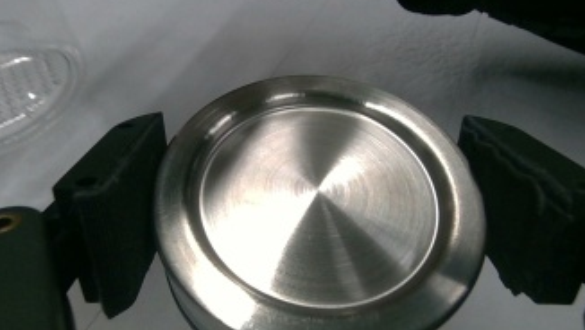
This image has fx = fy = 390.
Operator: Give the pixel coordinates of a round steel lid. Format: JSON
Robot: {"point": [318, 221]}
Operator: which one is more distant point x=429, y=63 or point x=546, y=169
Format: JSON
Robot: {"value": "point x=429, y=63"}
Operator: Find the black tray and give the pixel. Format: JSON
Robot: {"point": null}
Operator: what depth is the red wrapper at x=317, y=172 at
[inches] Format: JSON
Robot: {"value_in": null}
